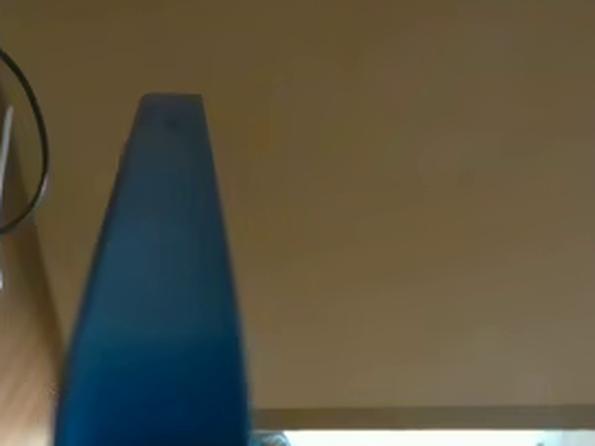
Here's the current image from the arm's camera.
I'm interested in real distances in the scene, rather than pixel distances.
distance the spot at x=22, y=31 to the spot at x=302, y=145:
0.36 metres
depth to the spot at x=239, y=235:
0.90 metres
the spot at x=475, y=53 to the spot at x=239, y=235 straight line:
0.33 metres
